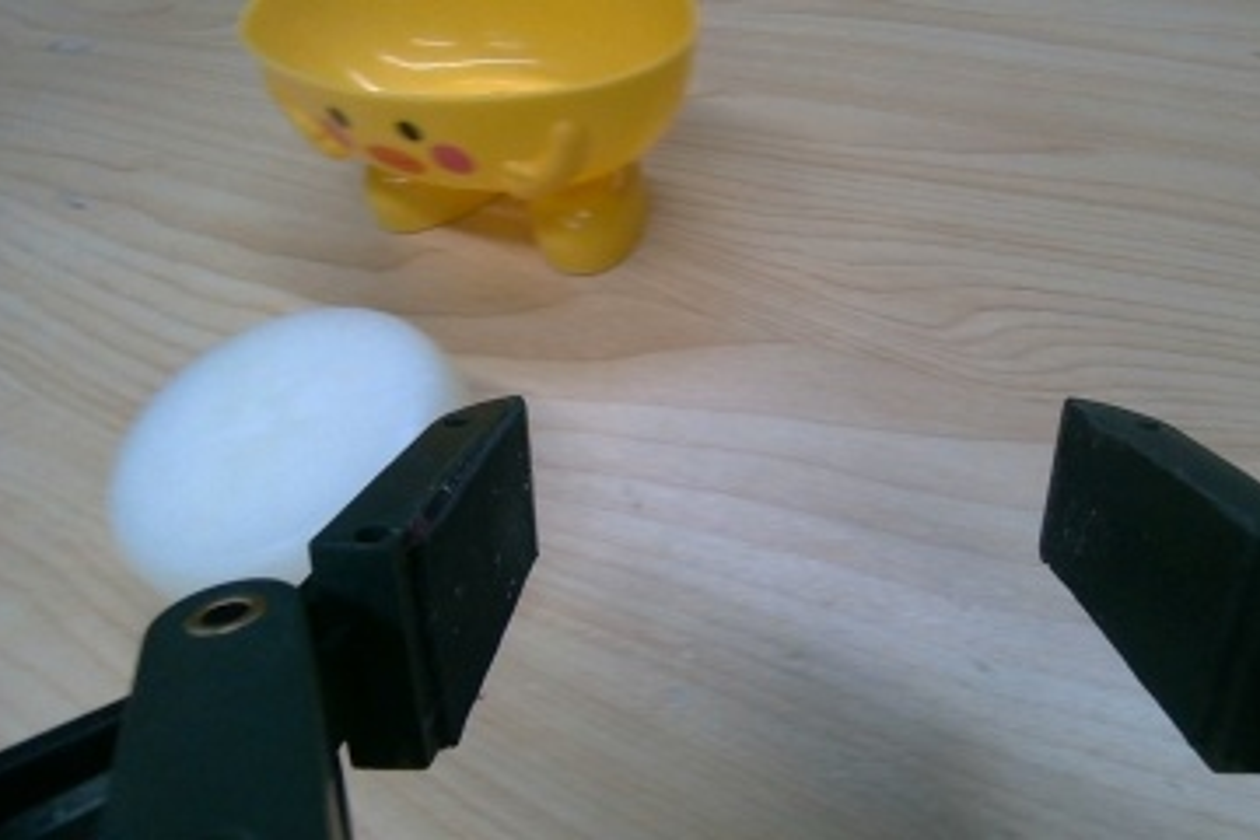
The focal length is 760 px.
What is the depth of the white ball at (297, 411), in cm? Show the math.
Real size ≈ 6.3 cm
Edge pixels: (146, 580), (382, 317)
Size in the image = √((382 − 146)² + (580 − 317)²) = 353 px
Distance from the camera = focal length × real size / size in the image = 760 × 6.3 / 353 = 13.6 cm
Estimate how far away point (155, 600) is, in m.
0.16
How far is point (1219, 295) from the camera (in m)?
0.18
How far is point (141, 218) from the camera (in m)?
0.24
